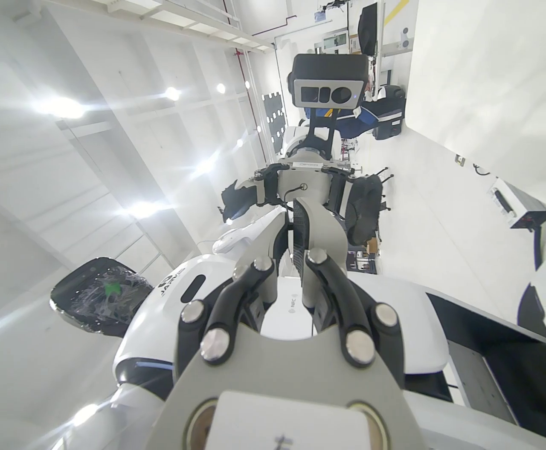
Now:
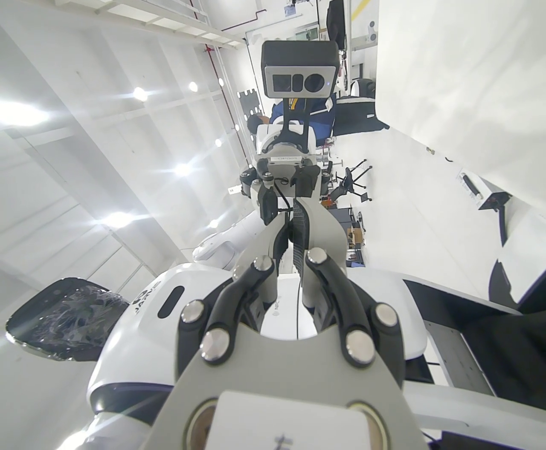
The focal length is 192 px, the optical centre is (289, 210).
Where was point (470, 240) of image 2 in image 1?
[498, 260]
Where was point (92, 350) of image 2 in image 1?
[118, 325]
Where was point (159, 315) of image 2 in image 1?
[182, 300]
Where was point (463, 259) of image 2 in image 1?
[489, 280]
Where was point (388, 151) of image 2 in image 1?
[412, 160]
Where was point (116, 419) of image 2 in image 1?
[137, 390]
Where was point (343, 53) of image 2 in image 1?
[372, 59]
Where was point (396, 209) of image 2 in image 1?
[416, 220]
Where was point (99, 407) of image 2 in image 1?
[122, 378]
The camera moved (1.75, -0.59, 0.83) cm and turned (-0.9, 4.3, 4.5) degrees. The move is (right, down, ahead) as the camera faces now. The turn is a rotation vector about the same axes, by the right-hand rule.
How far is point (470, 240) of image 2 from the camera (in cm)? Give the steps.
Same point in image 1: (498, 260)
Lens distortion: small
Without the rotation = (498, 260) rotated by (0.9, -4.3, -4.5) degrees = (471, 239)
Disparity in x = 471 − 470 = 1 px, too small to triangulate
Depth ≈ 119.2 cm
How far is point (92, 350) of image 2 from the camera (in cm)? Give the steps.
Same point in image 1: (118, 325)
Lens distortion: small
Without the rotation = (118, 325) rotated by (0.9, -4.3, -4.5) degrees = (103, 343)
Disparity in x = 103 − 92 = 11 px
Pixels from centre = 103 − 289 = -186 px
Depth = (focal length × move right − pixels from centre × move ahead) ÷ disparity = (192 × 1.75 − (-186) × 0.83) ÷ 11 = (336 − (-154.38)) ÷ 11 = 490.38 ÷ 11 = 44.6 cm
